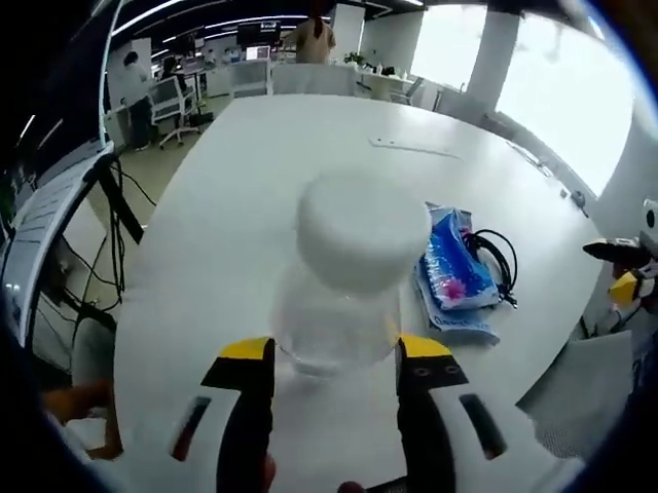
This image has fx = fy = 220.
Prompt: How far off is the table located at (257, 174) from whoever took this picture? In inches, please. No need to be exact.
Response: It's about 14 in away.

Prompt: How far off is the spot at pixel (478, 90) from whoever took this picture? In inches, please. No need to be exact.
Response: It's about 79 in away.

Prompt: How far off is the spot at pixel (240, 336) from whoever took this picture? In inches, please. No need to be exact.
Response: It's about 7 in away.

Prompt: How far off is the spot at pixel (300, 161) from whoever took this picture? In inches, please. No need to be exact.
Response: It's about 15 in away.

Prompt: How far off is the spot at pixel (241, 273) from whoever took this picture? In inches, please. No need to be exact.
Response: It's about 9 in away.

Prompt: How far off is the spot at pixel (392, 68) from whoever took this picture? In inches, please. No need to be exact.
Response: It's about 108 in away.

